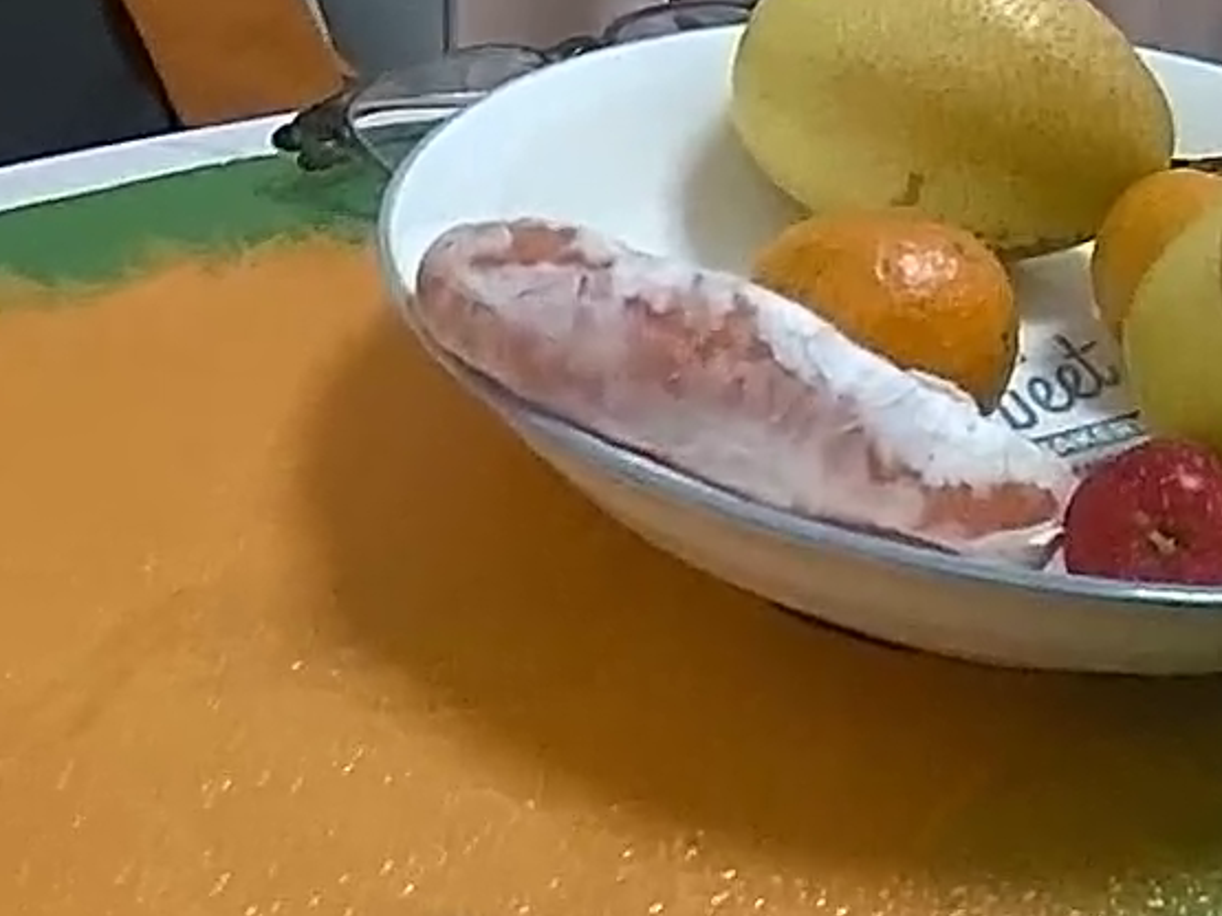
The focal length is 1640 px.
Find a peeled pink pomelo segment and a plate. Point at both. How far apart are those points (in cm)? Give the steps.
Peeled pink pomelo segment: at (703, 371), depth: about 18.6 cm
Plate: at (617, 142), depth: about 29.4 cm
Difference across the image: about 6.7 cm
Depth difference = 29.4 - 18.6 = 10.8 cm
Straight-line distance = sqrt(difference across the image^2 + depth difference^2) = sqrt(6.7^2 + 10.8^2) = 12.7 cm
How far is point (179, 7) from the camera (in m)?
0.561
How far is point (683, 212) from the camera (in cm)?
29.6
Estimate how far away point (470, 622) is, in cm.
22.9
